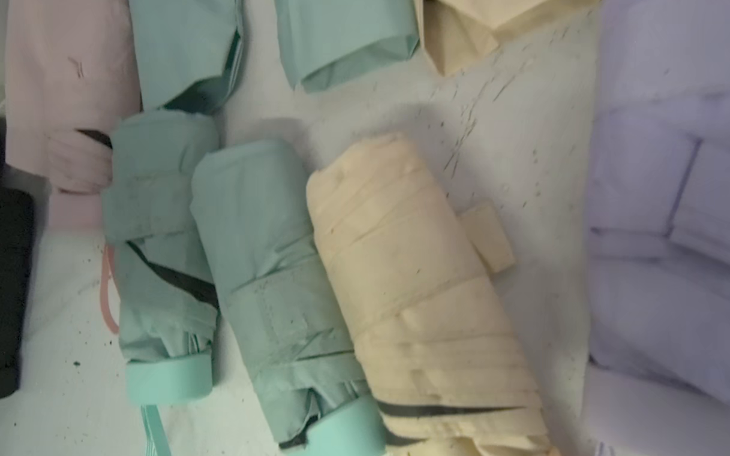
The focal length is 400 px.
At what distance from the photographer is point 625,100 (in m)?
0.123

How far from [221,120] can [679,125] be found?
249 millimetres

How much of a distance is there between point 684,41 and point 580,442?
0.135 m

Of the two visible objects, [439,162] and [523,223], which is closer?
[523,223]

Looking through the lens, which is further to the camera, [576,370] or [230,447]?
[230,447]

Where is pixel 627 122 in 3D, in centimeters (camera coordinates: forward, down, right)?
(12.2, -3.1, 8.3)

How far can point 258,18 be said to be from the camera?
0.890 ft

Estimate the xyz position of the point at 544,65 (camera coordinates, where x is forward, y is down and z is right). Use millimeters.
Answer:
(173, -65, 79)

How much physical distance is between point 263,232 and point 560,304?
13.5 cm

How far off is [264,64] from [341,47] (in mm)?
79

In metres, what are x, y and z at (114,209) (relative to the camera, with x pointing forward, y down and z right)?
(0.243, -0.008, -0.136)

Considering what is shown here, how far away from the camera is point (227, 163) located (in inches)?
8.17

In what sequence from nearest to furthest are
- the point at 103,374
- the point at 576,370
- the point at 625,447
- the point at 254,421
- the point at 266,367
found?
the point at 625,447
the point at 576,370
the point at 266,367
the point at 254,421
the point at 103,374

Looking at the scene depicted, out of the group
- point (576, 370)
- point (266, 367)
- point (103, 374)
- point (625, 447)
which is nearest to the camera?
point (625, 447)

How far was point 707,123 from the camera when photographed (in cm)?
10.9

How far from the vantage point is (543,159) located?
16.8cm

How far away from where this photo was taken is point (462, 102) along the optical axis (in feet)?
0.628

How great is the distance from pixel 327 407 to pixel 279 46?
0.182 m

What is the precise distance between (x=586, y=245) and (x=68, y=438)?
384mm

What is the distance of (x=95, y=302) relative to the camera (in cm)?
32.6

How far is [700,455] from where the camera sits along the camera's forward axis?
108mm

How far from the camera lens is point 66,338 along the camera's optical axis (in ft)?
1.117
